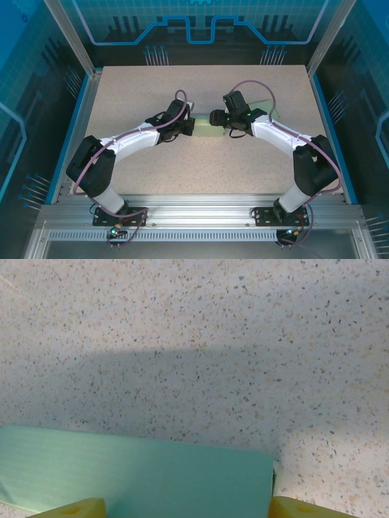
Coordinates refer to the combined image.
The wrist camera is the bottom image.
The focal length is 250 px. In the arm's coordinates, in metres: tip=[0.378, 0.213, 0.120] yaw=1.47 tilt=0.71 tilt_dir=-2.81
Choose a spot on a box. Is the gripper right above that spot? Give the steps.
Box: pixel (137, 485)
Going straight down, the gripper lands at: (187, 510)
Error right in the image ~ -0.021 m
Error up in the image ~ 0.009 m
Image right, in the arm's axes = (cos(yaw), sin(yaw)) = (cos(1.47), sin(1.47)) = (0.101, 0.995)
Image up, in the arm's axes = (-sin(yaw), cos(yaw)) = (-0.995, 0.101)
Move = error right * image right + error up * image up = -0.021 * (0.101, 0.995) + 0.009 * (-0.995, 0.101) = (-0.011, -0.020) m
Goal = tip + move = (0.378, 0.213) + (-0.011, -0.020) = (0.367, 0.193) m
Distance to move = sqrt((-0.011)**2 + (-0.020)**2) = 0.023 m
Lined up (within 0.02 m)? 0.023 >= 0.02, so no
